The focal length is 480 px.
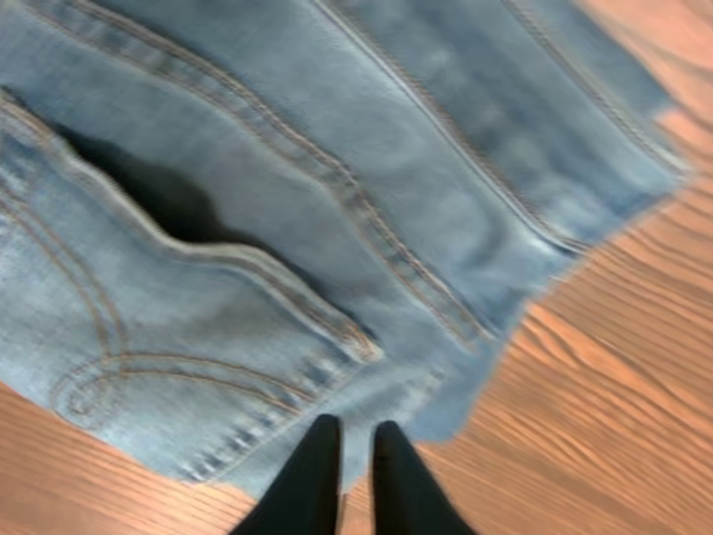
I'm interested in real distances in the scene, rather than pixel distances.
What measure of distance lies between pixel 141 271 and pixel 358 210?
0.302ft

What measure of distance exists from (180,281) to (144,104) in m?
0.070

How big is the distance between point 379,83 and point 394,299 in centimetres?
8.9

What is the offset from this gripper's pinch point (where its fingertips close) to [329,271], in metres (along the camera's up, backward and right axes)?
(0.032, -0.112, -0.011)

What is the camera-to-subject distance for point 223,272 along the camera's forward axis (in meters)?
0.200

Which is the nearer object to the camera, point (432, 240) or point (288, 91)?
point (288, 91)

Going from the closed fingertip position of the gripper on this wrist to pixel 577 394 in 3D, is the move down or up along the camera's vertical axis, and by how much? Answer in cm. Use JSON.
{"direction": "down", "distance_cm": 2.9}

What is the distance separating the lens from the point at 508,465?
0.258 meters

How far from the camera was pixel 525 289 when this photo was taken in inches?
8.55

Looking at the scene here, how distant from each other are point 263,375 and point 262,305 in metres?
0.032

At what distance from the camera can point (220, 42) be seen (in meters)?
0.181

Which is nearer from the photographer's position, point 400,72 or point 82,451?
point 400,72

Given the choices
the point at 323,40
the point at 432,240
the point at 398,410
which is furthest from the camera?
the point at 398,410

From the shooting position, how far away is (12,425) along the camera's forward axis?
26.1 centimetres

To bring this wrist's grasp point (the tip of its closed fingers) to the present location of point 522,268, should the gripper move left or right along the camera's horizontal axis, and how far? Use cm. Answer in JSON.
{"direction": "right", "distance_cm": 7.3}

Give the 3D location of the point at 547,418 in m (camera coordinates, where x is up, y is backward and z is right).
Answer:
(-0.077, -0.245, 0.098)

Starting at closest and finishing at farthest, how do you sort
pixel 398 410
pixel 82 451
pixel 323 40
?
pixel 323 40
pixel 398 410
pixel 82 451

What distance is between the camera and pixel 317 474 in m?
0.069

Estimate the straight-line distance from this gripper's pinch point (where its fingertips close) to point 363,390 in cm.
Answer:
13.2

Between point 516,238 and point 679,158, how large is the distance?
0.071 metres

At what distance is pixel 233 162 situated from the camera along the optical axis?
0.191 m

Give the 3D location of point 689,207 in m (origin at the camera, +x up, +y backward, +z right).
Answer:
(0.025, -0.201, 0.141)

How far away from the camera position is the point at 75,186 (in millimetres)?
185

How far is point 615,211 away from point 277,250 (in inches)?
5.66

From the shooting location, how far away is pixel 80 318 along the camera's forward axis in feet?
0.660

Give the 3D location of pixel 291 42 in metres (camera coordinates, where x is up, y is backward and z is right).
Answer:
(0.085, -0.181, -0.024)
